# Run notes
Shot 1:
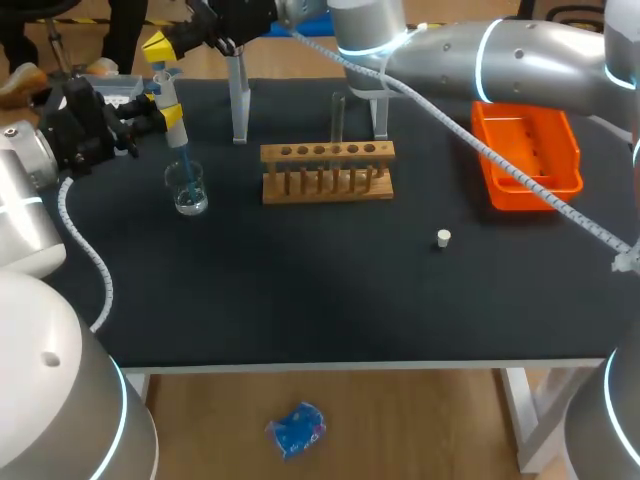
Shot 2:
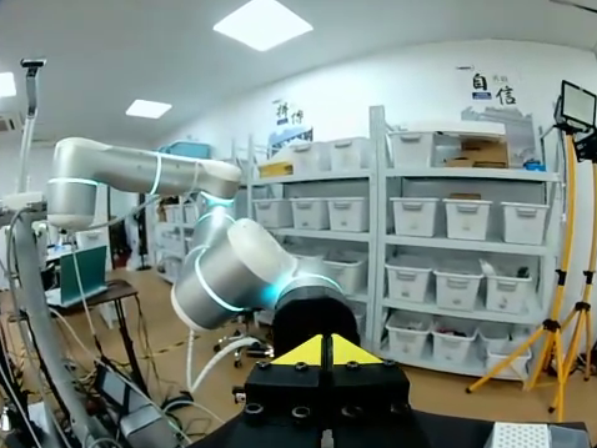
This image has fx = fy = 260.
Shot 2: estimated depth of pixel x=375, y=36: 1.8 meters
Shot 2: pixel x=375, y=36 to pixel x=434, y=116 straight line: 0.9 meters
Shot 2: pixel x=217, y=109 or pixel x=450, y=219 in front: pixel x=450, y=219
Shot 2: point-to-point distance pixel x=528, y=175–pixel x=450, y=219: 0.5 meters
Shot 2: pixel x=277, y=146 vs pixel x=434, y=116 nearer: pixel x=434, y=116
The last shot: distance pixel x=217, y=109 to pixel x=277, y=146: 1.5 meters
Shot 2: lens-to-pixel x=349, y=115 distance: 2.2 meters
